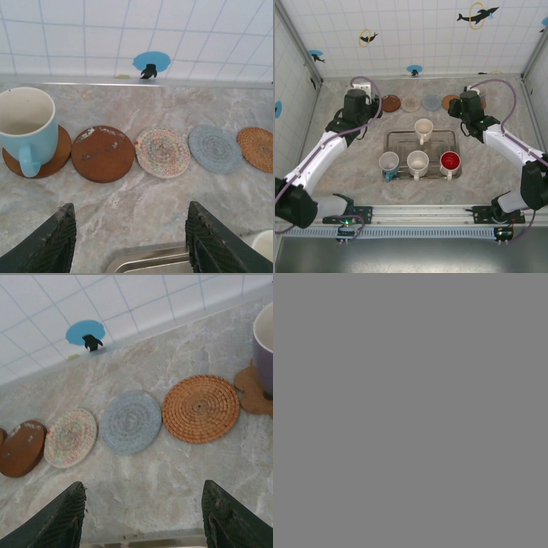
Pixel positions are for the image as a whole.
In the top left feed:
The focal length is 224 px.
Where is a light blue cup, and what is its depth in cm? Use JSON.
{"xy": [23, 128], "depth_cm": 34.4}
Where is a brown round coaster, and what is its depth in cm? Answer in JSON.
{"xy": [55, 162], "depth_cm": 36.3}
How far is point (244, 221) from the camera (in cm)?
36.3
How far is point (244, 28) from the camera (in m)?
0.483
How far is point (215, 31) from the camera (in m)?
0.479
